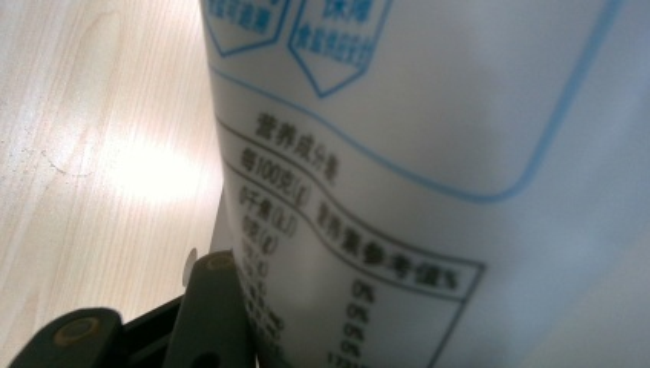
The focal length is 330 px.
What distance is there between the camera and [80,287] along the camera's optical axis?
21.0 centimetres

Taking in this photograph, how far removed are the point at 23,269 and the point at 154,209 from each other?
139mm

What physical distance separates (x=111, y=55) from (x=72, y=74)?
0.104ft

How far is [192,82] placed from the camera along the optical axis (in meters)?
0.32

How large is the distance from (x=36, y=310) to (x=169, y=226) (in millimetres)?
172

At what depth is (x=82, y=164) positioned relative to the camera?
0.18 m

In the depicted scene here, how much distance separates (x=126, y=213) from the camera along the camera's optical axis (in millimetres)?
248

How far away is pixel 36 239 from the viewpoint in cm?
16.2

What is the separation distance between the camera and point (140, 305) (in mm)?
315

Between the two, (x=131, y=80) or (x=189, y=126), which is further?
(x=189, y=126)

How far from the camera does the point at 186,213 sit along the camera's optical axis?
39.3 cm

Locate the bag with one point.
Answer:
(430, 169)

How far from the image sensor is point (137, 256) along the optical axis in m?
0.28

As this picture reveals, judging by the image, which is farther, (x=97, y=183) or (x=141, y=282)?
(x=141, y=282)

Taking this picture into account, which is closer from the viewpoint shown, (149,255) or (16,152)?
(16,152)

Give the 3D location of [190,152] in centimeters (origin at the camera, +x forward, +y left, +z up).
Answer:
(35.9, 14.4, 3.4)

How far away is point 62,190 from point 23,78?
6.2 cm

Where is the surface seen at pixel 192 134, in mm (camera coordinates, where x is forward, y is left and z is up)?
(349, 139, 52)
